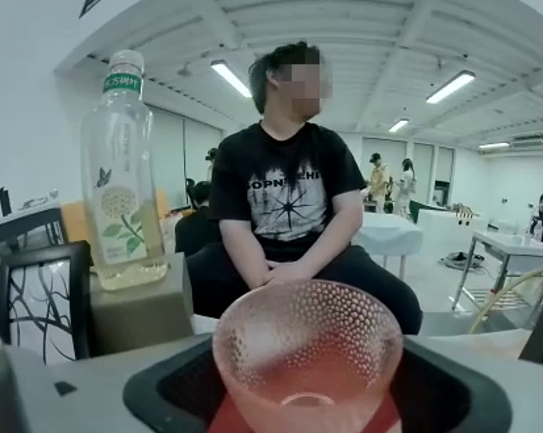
[request] depth of the surface at column 216, row 387
[reply] 0.06 metres.
[request] What's the distance from my viewpoint to the surface at column 376, row 97?
[reply] 2.91 metres.
[request] What distance separates the surface at column 477, row 165 from the camera?
[reply] 3.35 metres.
[request] Which one is closer up, the surface at column 282, row 168 or the surface at column 372, row 340?
[reply] The surface at column 372, row 340.
[request] Range to the surface at column 462, row 78?
[reply] 1.43 metres.
